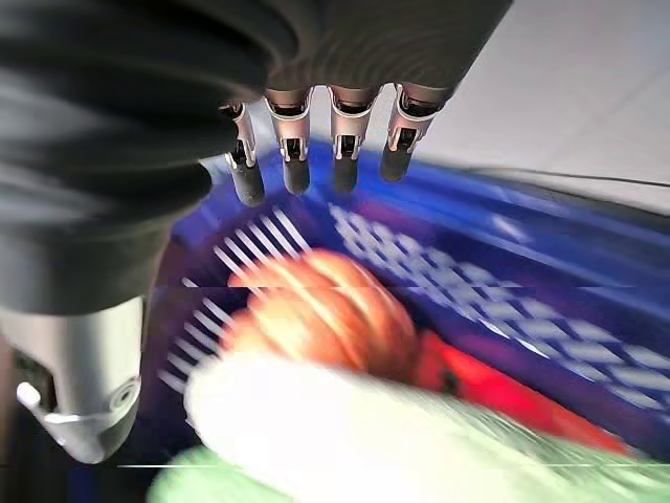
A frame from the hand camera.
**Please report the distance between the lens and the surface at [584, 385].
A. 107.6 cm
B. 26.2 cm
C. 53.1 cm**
B.

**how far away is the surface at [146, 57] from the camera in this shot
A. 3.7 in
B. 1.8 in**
B.

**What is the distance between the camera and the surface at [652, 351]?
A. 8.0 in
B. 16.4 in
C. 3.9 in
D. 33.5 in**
A.

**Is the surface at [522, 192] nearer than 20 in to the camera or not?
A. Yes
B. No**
A.

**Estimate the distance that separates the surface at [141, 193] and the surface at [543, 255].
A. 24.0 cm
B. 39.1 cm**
A.

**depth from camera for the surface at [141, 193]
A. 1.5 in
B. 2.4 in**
B.

